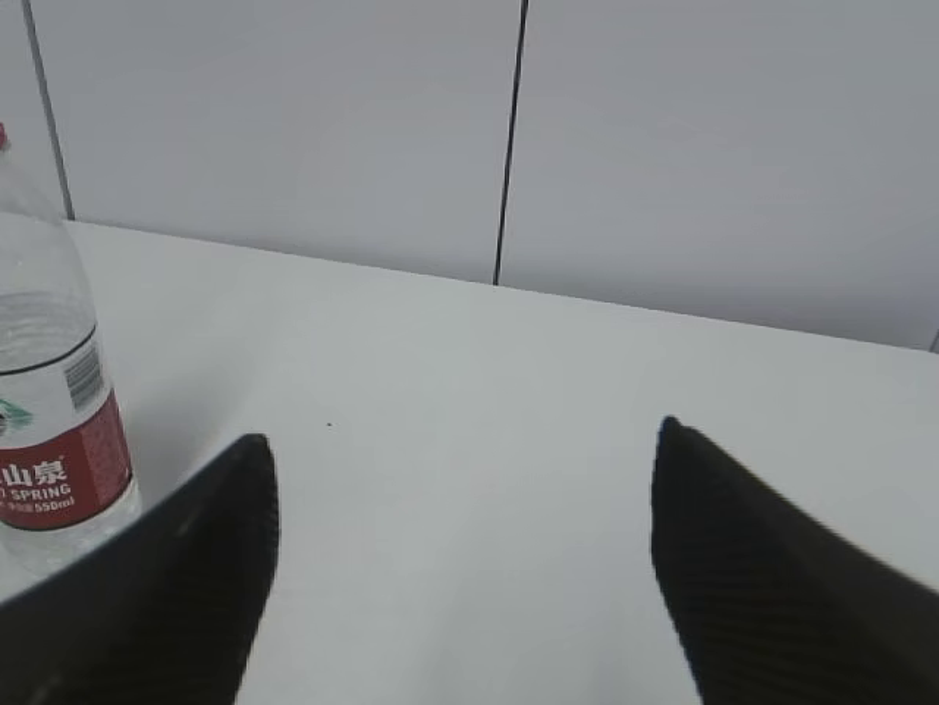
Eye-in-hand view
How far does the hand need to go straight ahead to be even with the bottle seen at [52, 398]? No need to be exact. 17 centimetres.
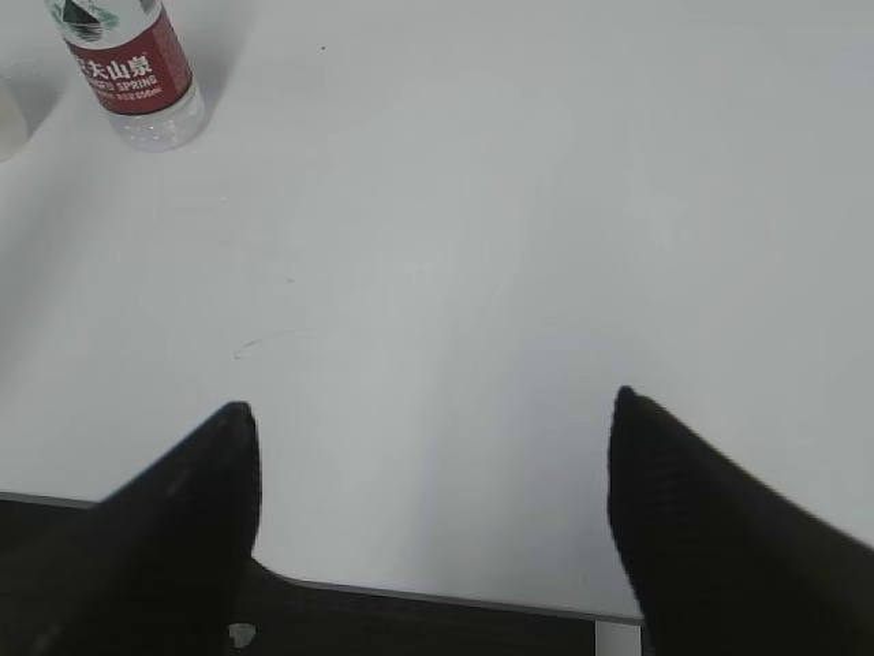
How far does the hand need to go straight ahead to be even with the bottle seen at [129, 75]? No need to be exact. 33 centimetres.
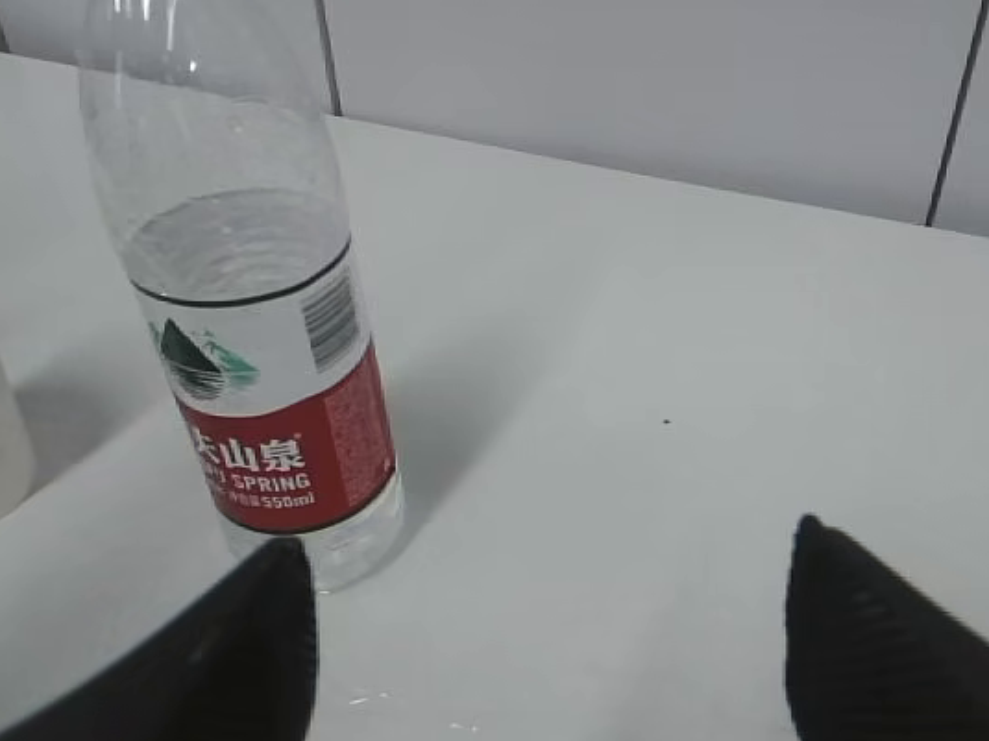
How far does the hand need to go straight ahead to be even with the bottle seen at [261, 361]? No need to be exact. 13 centimetres.
